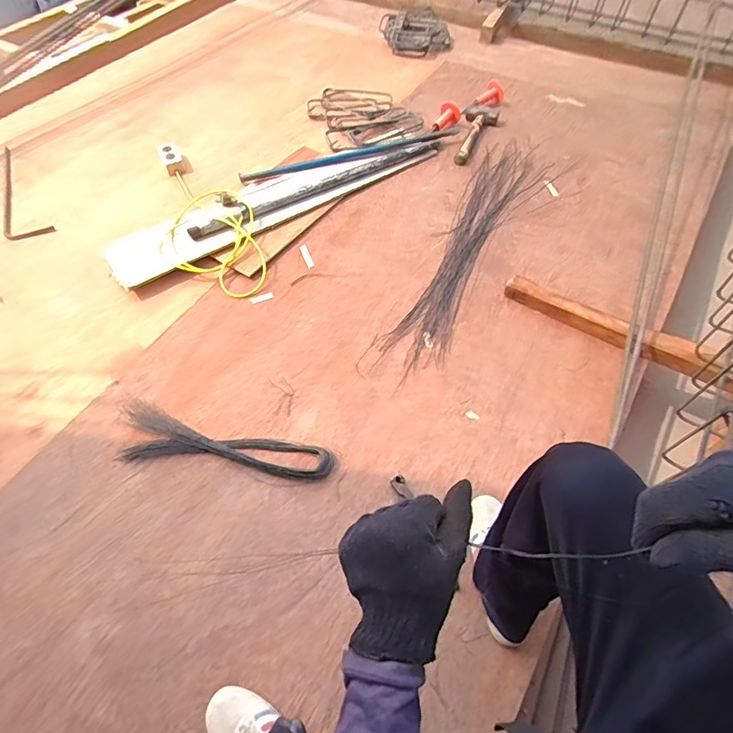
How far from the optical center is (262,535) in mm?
908

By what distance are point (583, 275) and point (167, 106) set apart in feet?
5.443

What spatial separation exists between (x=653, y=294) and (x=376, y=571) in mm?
1133

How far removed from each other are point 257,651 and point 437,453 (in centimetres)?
48.4

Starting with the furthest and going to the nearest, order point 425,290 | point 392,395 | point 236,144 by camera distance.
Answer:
point 236,144, point 425,290, point 392,395

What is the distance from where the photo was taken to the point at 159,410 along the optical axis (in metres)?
1.032

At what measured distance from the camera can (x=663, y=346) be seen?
1143 mm

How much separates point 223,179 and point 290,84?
72.8 centimetres

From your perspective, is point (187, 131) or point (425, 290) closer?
point (425, 290)

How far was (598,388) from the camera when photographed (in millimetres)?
1103

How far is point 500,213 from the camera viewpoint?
1481 millimetres

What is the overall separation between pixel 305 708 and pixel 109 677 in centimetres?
33.0

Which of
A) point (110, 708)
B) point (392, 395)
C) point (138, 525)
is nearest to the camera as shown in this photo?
point (110, 708)

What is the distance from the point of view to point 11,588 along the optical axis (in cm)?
86.2

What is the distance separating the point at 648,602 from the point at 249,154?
167.6 cm

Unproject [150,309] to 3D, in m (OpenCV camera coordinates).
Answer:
(-0.556, -0.146, 1.232)

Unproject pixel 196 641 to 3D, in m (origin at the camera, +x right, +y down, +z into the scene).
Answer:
(-0.287, 0.463, 0.807)

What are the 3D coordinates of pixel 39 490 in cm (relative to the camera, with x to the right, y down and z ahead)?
(-65.4, 24.9, 95.8)

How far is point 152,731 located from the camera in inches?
29.59

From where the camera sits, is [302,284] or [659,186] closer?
[302,284]

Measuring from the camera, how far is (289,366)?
44.36 inches

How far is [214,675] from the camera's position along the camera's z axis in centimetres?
78.0

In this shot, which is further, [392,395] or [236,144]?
[236,144]
